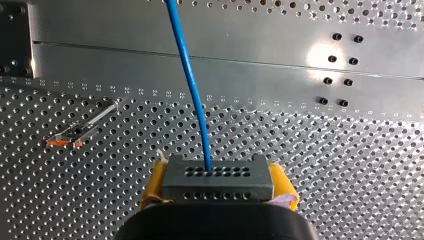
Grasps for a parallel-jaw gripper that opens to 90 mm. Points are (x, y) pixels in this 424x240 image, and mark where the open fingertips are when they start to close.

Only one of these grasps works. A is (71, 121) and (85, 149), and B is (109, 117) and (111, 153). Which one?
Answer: A

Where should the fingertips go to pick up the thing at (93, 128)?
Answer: [[74, 121], [76, 147]]

